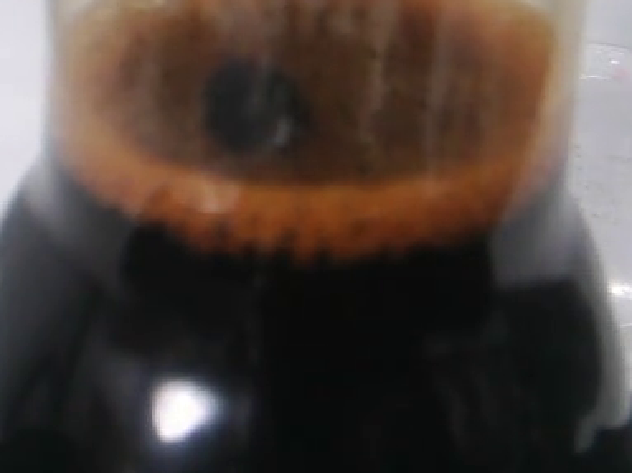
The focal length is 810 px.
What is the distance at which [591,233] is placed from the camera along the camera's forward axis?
33.0 cm

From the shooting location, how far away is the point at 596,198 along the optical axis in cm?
34.6

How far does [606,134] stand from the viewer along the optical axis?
1.257 ft

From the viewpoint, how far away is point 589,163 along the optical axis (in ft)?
1.199

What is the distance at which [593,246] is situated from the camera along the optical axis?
0.324 meters

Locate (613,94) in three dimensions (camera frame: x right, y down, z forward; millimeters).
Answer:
(148, -71, 410)

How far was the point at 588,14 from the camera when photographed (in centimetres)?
47.2

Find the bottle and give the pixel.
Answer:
(302, 172)

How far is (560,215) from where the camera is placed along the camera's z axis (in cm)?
33.3

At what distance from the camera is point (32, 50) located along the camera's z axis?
1.457 ft

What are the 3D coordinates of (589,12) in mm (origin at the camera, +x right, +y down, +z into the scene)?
(159, -131, 474)
